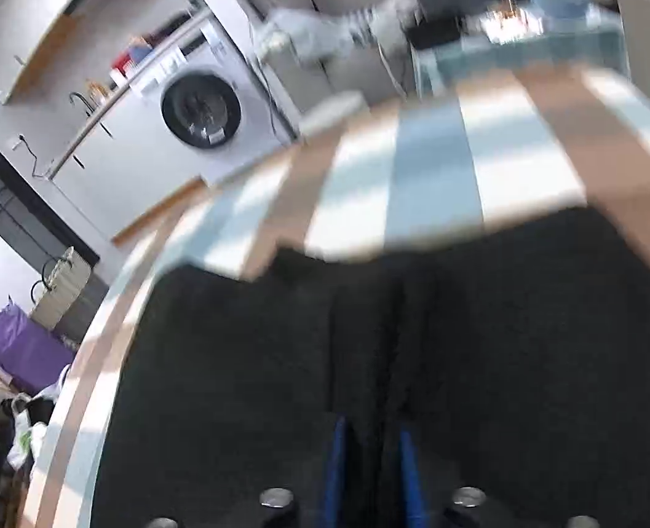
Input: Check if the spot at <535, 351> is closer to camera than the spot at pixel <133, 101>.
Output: Yes
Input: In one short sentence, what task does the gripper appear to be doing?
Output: It seems to be handling or folding a piece of black cloth on a striped surface.
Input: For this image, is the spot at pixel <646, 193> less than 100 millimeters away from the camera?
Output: No
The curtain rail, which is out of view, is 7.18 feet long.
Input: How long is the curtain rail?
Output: 7.18 feet
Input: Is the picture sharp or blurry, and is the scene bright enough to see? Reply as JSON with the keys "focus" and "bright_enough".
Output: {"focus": "blurry", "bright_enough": true}
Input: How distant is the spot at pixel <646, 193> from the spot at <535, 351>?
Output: 140 millimeters
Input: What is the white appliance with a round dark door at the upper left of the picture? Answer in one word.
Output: Washer
